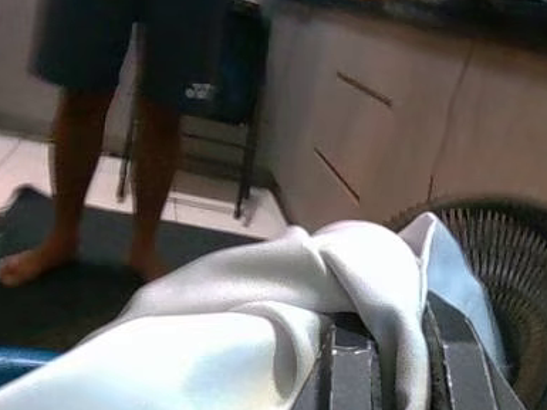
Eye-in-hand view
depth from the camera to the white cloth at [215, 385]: 86 millimeters
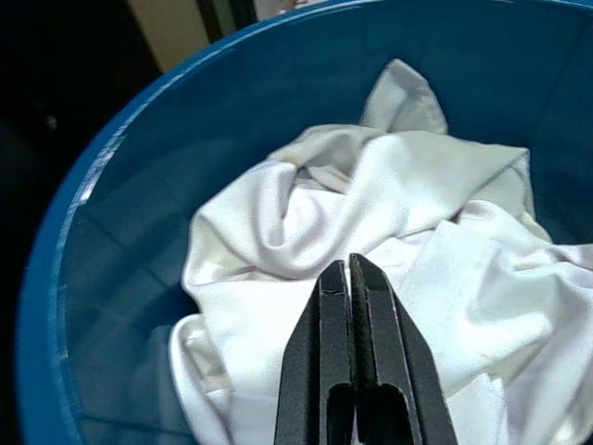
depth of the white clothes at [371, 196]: 226 millimeters
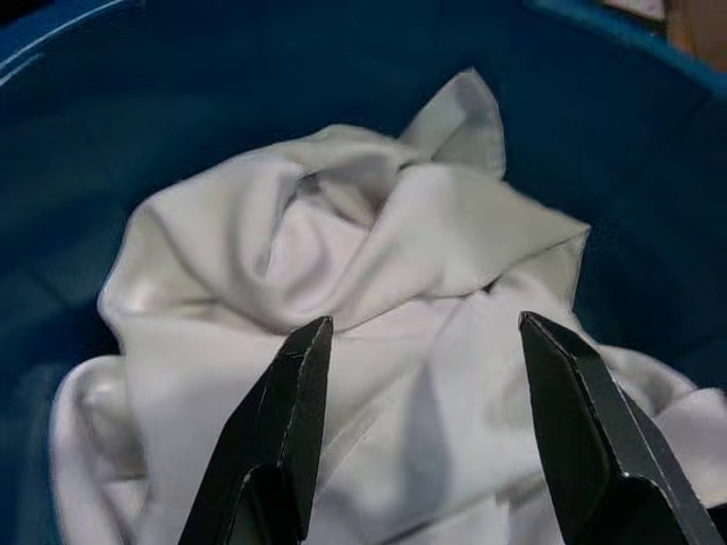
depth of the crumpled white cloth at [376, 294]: 191 millimeters
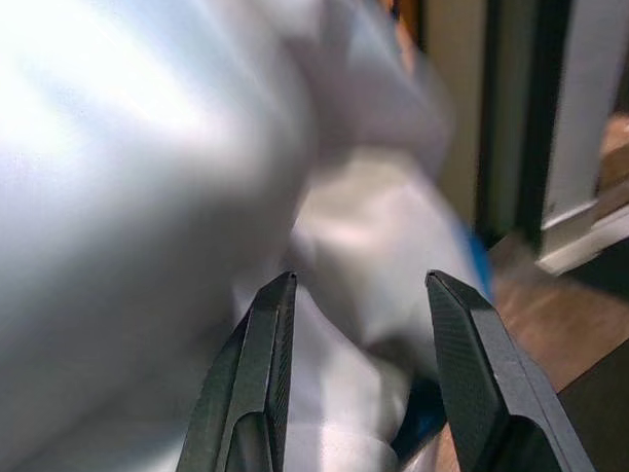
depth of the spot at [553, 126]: 898 millimeters
